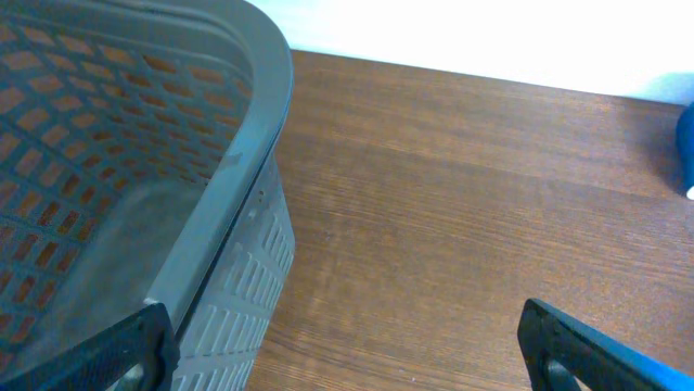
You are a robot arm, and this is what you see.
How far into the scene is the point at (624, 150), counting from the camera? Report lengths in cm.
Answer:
44.8
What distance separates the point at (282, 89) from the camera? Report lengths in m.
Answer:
0.162
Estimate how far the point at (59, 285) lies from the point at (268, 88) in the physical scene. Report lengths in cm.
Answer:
39.0
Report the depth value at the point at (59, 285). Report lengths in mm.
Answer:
386
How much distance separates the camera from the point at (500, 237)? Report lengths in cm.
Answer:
41.4
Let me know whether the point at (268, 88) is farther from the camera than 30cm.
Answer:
no
